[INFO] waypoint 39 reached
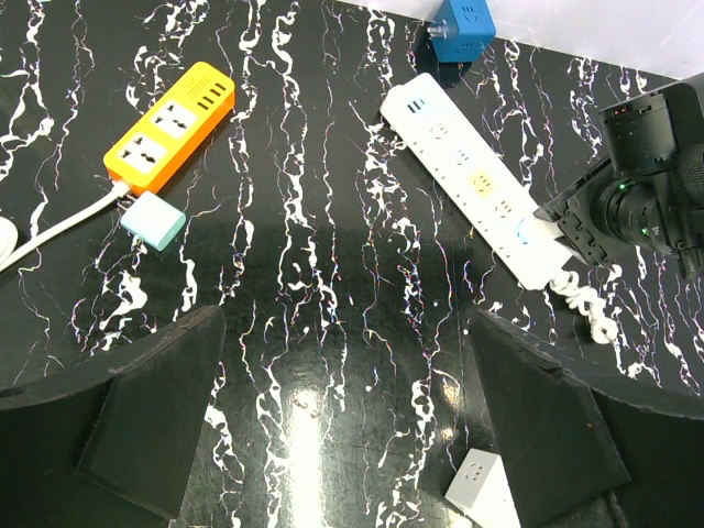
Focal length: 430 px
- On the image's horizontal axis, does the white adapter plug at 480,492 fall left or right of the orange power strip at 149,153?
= right
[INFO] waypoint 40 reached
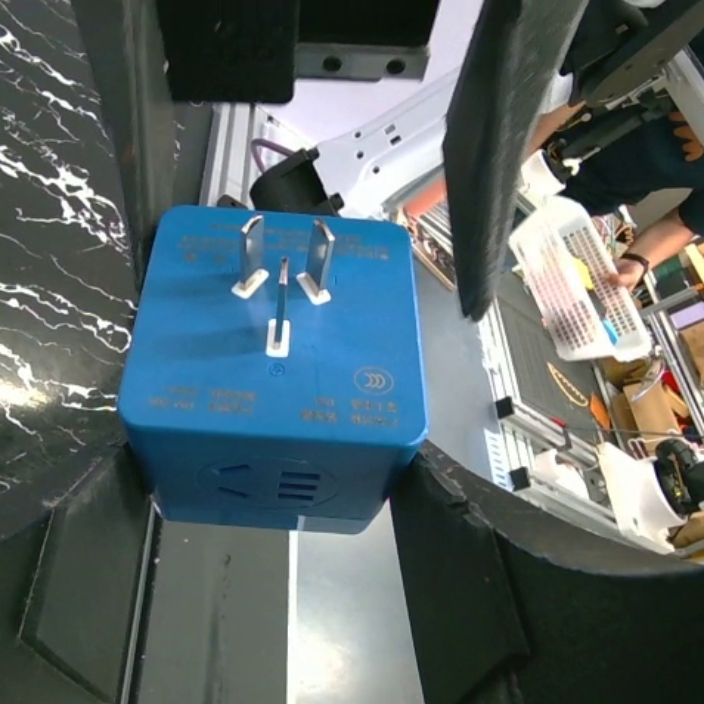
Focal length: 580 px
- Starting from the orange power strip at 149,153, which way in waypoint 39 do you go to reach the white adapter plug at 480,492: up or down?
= down
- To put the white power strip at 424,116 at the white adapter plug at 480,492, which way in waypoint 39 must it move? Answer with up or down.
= down
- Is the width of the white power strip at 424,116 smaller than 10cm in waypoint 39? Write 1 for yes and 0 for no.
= 1
